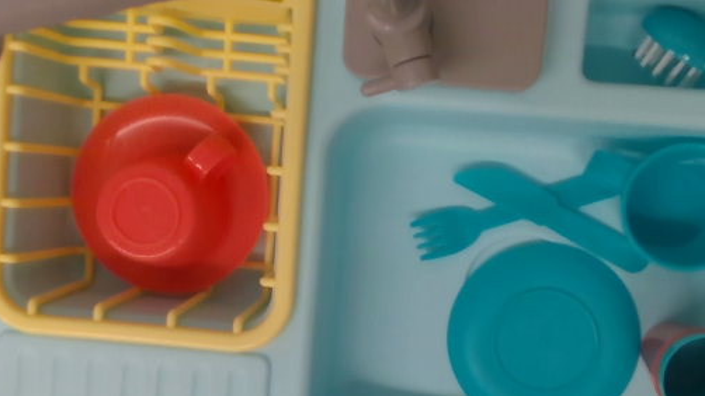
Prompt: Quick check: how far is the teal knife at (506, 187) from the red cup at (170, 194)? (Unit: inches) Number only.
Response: 6.5

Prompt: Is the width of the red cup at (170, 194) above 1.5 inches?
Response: Yes.

